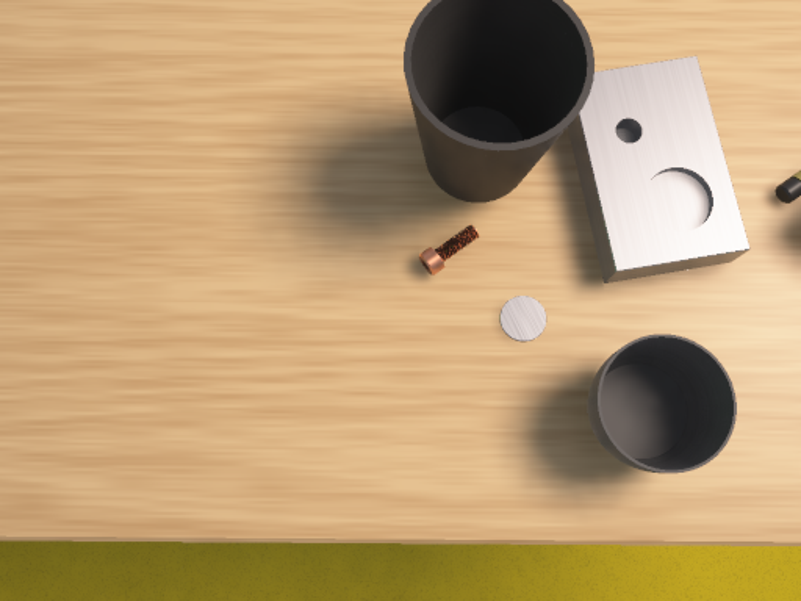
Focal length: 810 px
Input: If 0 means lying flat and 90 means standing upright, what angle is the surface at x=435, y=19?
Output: 82 deg
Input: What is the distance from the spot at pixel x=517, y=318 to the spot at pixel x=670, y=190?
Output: 95 millimetres
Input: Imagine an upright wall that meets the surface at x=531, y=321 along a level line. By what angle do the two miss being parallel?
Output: 90 deg
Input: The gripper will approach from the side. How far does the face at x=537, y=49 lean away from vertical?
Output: 7 deg
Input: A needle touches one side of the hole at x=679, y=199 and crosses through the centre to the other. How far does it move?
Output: 32 millimetres
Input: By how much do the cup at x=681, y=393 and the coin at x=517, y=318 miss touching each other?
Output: 33 millimetres
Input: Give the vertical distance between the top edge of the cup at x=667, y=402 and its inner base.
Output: 40 millimetres
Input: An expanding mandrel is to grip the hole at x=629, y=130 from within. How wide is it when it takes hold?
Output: 13 millimetres
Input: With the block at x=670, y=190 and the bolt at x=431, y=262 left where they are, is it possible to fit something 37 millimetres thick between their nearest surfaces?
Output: Yep
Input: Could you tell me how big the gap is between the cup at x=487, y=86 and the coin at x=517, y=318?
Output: 50 millimetres
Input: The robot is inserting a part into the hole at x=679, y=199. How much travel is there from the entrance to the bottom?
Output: 5 millimetres
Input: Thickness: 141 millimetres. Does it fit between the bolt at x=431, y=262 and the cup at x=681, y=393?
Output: Nope
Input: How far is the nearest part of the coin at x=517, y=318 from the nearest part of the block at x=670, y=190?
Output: 33 millimetres
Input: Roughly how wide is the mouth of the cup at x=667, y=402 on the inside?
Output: 55 millimetres
